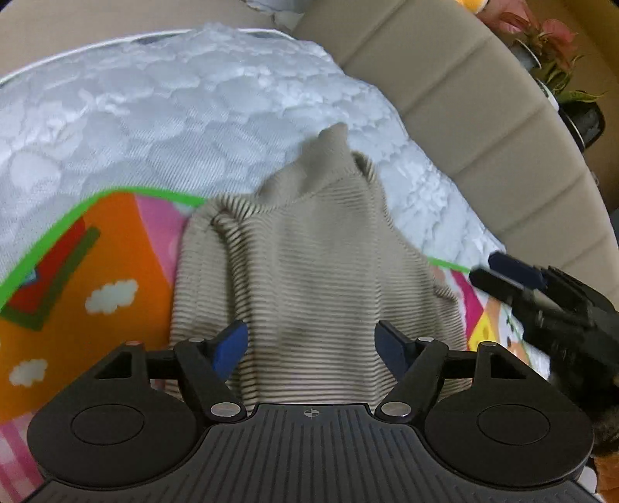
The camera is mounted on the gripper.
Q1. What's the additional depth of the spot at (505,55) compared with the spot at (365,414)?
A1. about 334 mm

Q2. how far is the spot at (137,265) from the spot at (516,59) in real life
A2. about 752 mm

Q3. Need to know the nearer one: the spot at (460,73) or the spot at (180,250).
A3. the spot at (180,250)

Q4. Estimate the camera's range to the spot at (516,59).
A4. about 398 mm

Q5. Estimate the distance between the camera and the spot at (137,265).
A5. about 170 mm

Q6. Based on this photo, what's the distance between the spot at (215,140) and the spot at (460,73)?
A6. about 535 mm

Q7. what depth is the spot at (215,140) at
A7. about 266 mm

